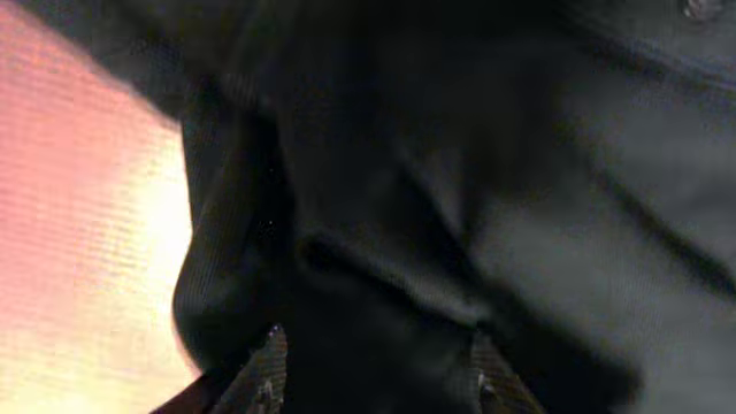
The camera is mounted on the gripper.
Compute the x-y correction (gripper frame, no approach) needed to point the gripper at the black fabric garment at (472, 182). Use a full sentence. -> To face the black fabric garment at (472, 182) head-on, the hand should translate 31mm right and 31mm up.
Range to the black fabric garment at (472, 182)? Use a full sentence. -> From the viewpoint of this photo, the black fabric garment at (472, 182) is 110mm away.
